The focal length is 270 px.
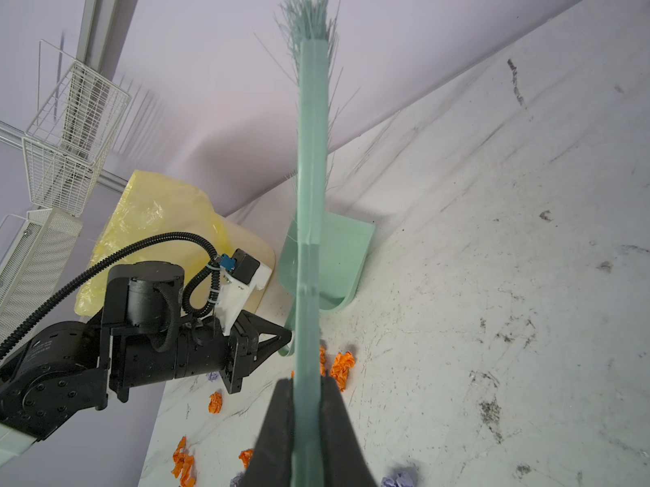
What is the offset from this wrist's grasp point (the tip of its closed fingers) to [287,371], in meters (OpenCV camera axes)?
(-0.050, 0.133, 0.319)

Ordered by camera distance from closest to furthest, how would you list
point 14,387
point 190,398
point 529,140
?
point 14,387 → point 529,140 → point 190,398

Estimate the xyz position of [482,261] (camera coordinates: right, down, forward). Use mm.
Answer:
(155, 16, 287)

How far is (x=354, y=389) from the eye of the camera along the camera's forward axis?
13.13 inches

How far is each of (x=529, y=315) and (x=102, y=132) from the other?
0.753 m

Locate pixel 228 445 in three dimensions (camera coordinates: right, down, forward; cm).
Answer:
(-16.1, 31.3, 44.9)

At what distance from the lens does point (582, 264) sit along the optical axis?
0.777ft

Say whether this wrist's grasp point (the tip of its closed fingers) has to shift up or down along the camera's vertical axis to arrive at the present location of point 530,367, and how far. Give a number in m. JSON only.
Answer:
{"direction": "down", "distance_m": 0.046}

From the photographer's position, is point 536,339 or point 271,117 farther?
point 271,117

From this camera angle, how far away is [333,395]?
0.083 meters

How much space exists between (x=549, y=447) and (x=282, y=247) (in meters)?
0.429

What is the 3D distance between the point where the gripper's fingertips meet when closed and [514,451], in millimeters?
226

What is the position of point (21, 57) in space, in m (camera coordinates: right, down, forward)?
(-0.515, -0.296, 0.415)

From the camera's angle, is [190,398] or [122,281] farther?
[190,398]

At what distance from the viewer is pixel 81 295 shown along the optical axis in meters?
0.341

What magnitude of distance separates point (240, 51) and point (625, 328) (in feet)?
1.670

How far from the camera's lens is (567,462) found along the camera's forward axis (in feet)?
0.682

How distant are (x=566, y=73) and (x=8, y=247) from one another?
98.8cm

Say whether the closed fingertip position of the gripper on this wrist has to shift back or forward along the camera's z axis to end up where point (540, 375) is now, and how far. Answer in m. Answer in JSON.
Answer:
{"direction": "forward", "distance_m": 0.137}

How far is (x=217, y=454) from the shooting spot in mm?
460

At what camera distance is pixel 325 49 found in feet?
0.301

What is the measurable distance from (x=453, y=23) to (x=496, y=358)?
370mm

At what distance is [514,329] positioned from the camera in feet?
0.827

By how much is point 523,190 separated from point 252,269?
298 millimetres

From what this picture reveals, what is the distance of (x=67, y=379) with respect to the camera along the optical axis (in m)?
0.217

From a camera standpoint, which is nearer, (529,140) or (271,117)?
(529,140)

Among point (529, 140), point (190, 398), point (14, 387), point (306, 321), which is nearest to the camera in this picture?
point (306, 321)
